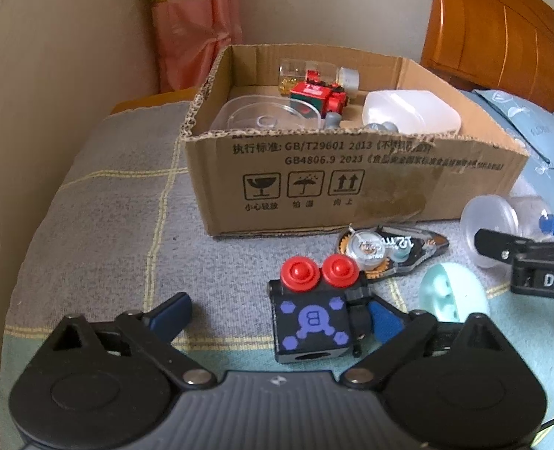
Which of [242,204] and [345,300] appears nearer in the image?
[345,300]

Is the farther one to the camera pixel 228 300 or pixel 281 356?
pixel 228 300

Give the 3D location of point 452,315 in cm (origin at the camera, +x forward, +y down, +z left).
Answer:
(12.8, 5.1, -10.0)

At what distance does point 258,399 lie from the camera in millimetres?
52

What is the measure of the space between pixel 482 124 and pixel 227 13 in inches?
24.83

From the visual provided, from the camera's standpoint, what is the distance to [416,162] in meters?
0.146

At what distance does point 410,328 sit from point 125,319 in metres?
0.099

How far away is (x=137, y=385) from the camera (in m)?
0.051

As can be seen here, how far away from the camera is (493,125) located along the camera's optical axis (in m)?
0.180

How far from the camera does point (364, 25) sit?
80.2 cm

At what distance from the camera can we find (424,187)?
16.2 cm

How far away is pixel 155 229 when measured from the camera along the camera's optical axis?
0.611ft

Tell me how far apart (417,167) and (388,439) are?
0.488ft

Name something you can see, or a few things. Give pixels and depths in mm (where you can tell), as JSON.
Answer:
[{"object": "open cardboard box", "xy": [355, 177], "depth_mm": 152}, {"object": "black toy cube", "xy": [311, 317], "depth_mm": 119}, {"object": "red toy", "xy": [318, 95], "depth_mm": 247}, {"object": "mint round case", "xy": [452, 295], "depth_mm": 134}, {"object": "clear correction-tape dispenser", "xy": [388, 251]}]

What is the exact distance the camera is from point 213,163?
5.30 inches

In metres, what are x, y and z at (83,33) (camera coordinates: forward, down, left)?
(0.279, -0.313, 0.314)

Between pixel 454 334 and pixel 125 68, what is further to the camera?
pixel 125 68

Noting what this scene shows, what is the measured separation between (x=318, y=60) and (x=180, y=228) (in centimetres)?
27.7
